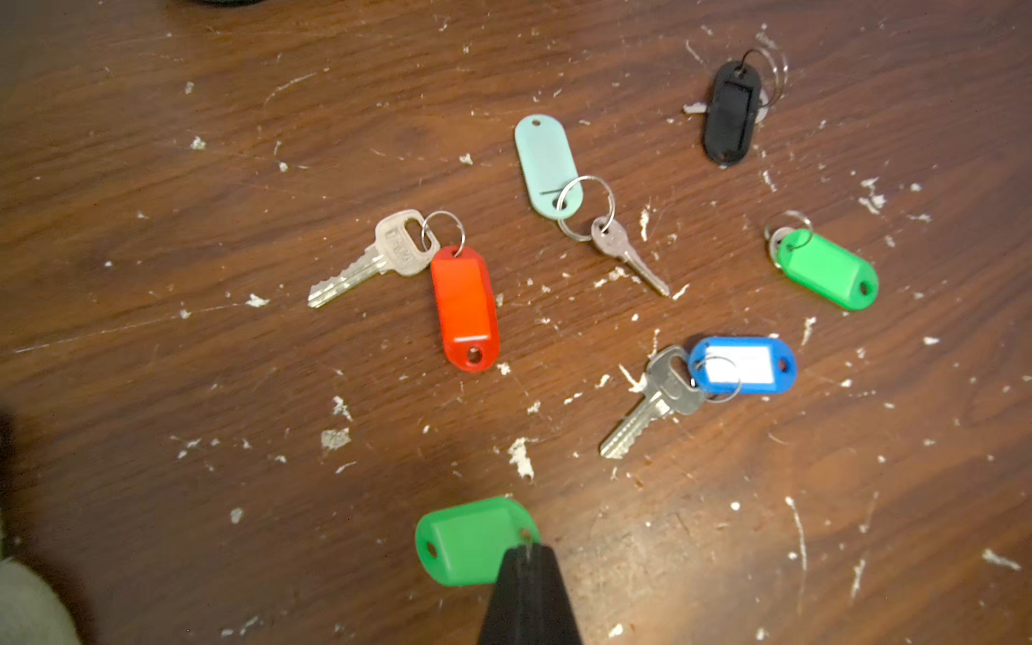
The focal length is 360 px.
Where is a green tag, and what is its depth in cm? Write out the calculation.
Pixel: (815, 263)
Opposite edges: (780, 243), (876, 295)
Size in pixels = √((876 - 780)² + (295 - 243)²) = 109 px
Actual size ≈ 5.1 cm
Distance = focal length × actual size / size in pixels = 360 × 5.1 / 109 = 16.8 cm
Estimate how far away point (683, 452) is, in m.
0.146
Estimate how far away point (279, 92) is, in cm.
15.1
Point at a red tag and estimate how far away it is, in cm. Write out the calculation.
Pixel: (464, 292)
Opposite edges: (438, 313), (494, 303)
Size in pixels = √((494 - 438)² + (313 - 303)²) = 57 px
Actual size ≈ 2.1 cm
Distance = focal length × actual size / size in pixels = 360 × 2.1 / 57 = 13.3 cm
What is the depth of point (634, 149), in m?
0.167
